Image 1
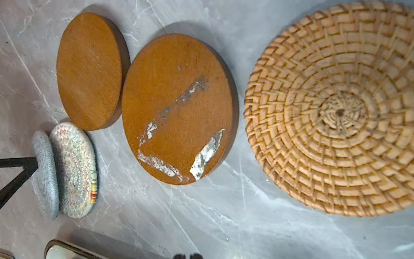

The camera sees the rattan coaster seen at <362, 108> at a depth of 5.3 inches.
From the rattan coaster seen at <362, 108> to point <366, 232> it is 2.6 inches.
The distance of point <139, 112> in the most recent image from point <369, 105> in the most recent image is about 6.3 inches.
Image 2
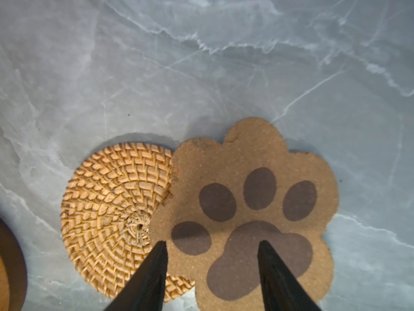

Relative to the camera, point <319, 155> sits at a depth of 4.3 inches.
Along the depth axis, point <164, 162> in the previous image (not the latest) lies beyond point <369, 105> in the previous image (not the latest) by 2.6 inches.
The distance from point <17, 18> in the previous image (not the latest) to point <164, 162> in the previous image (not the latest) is 12.3 inches.
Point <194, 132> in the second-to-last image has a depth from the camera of 7.1 inches.
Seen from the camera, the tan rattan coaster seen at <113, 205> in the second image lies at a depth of 4.8 inches.
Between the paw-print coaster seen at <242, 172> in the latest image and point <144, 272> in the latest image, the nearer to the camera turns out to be point <144, 272> in the latest image.
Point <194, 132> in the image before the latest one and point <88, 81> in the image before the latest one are 5.3 inches apart.
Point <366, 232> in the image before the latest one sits 5.7 inches from the camera.
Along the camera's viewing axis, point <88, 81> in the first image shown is 9.4 inches out.
